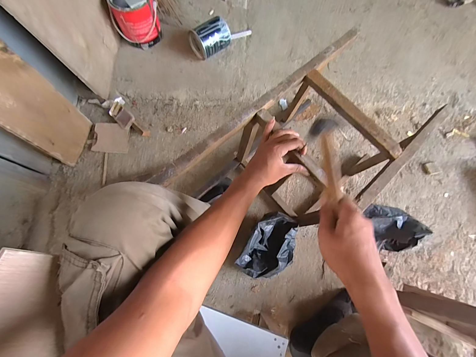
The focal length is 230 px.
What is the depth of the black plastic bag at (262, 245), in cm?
69.2
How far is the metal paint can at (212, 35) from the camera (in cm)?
88.7
